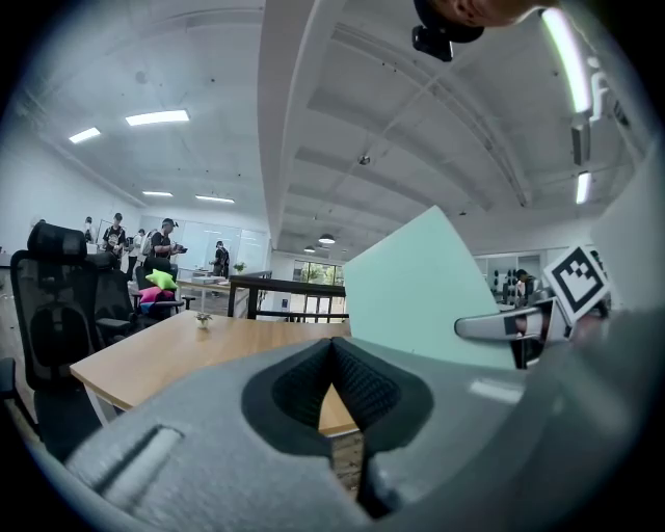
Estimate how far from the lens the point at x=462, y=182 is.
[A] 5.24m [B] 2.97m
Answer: B
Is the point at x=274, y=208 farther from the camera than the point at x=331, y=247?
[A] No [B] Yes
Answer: A
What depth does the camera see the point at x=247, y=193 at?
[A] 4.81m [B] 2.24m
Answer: A
